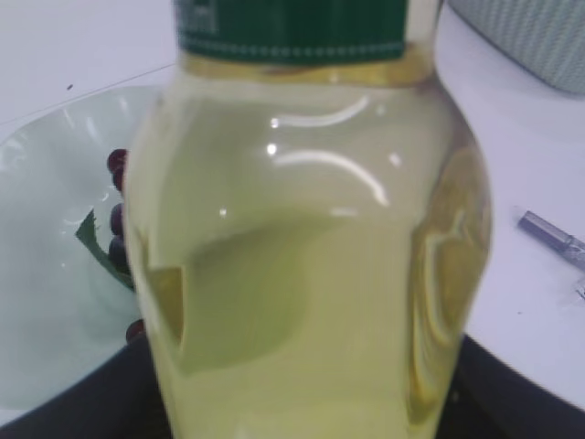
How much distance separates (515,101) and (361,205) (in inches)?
6.91

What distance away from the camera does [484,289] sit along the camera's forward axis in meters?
0.290

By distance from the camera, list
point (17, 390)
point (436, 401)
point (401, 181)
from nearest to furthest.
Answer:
point (436, 401) → point (17, 390) → point (401, 181)

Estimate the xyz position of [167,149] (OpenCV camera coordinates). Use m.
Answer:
(-0.091, -0.040, 0.326)

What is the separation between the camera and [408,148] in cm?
34.9

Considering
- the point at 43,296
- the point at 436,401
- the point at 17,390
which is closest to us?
the point at 436,401

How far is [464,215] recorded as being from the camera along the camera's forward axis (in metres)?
0.316

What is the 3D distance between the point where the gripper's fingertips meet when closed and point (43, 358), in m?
0.222

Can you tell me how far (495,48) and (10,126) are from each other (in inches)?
16.73

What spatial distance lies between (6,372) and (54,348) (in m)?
0.028

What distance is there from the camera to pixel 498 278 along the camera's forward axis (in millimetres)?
294

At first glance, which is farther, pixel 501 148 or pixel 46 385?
pixel 501 148

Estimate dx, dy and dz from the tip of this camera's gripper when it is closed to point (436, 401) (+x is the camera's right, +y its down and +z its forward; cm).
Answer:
(2.6, 0.7, -3.1)

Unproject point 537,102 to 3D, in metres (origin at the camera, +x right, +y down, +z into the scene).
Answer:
(0.203, -0.084, 0.377)

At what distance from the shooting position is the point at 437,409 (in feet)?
0.291

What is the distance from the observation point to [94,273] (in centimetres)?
29.9

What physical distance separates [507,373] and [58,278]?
29.0 cm

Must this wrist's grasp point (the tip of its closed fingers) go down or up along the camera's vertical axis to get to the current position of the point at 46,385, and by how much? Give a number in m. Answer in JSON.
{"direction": "down", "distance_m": 0.073}

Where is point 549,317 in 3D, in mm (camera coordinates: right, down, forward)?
(158, 70, 280)

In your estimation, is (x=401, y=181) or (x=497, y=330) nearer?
(x=497, y=330)

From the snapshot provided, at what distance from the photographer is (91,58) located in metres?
0.415

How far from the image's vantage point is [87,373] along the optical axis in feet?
0.870

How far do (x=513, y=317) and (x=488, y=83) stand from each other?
0.208 metres

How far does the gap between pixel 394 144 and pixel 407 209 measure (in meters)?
0.063

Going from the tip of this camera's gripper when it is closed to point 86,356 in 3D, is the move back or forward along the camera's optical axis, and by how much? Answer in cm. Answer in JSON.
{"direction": "forward", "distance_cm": 15.1}

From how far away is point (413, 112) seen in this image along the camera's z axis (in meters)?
0.376

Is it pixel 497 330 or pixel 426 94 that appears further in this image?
pixel 426 94
